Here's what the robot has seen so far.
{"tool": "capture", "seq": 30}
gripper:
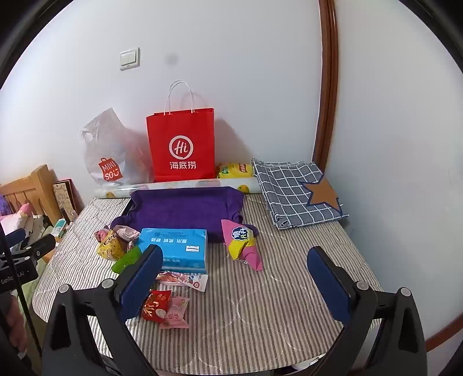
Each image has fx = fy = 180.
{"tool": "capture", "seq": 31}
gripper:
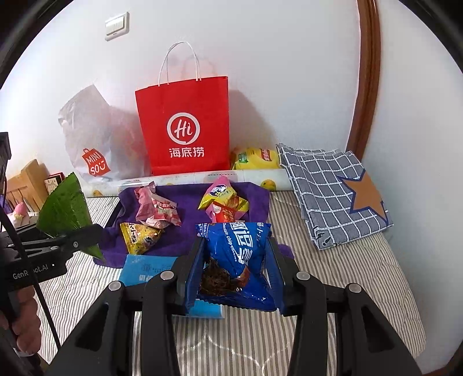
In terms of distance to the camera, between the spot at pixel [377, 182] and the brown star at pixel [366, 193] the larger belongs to the spot at pixel [377, 182].
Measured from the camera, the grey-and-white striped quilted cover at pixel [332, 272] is 10.8in away.
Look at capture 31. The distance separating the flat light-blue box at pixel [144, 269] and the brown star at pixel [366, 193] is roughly 20.7in.
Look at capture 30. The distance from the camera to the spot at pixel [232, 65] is 20.8in.
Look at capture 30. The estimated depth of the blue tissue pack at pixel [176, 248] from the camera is 12.8in.
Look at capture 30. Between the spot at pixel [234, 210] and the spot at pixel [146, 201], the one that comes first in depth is the spot at pixel [234, 210].
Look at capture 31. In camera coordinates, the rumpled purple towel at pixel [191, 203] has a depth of 16.3in.
